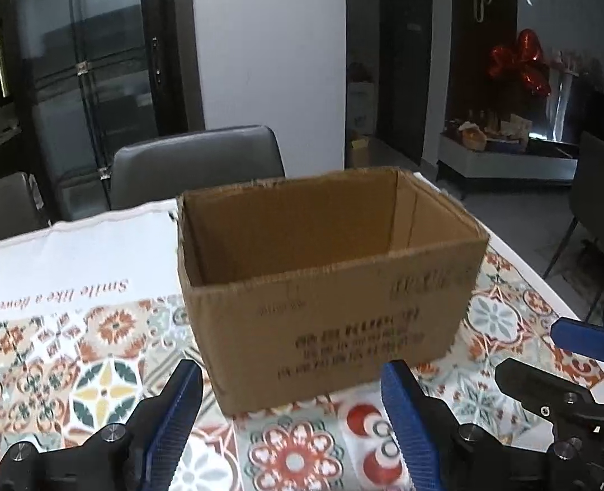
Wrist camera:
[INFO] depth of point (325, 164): 153.2 cm
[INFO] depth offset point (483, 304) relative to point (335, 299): 17.1 cm
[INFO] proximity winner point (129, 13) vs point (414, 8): point (129, 13)
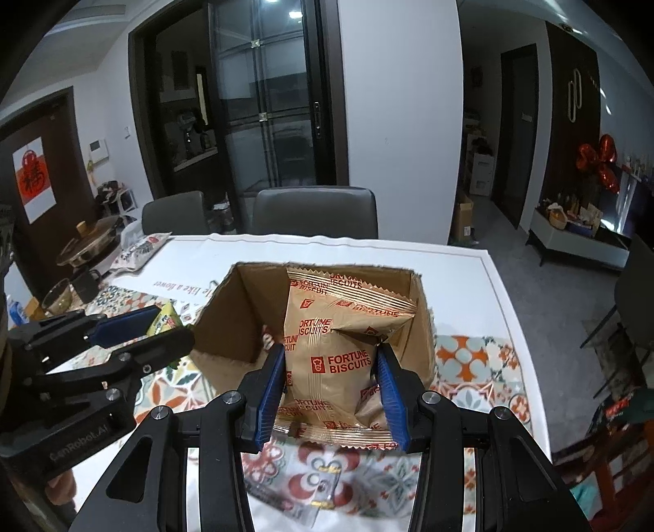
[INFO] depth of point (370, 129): 109.4 cm
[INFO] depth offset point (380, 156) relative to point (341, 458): 92.4 cm
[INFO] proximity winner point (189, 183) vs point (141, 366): point (141, 366)
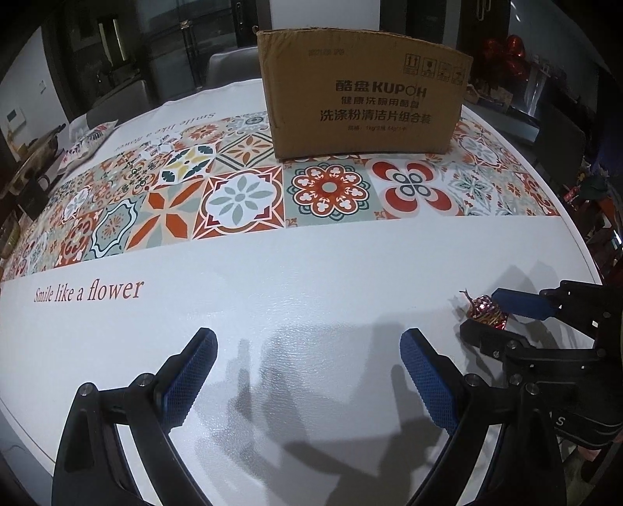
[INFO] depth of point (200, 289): 17.8 cm
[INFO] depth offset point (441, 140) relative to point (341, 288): 7.4 cm
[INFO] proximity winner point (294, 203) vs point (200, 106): point (294, 203)
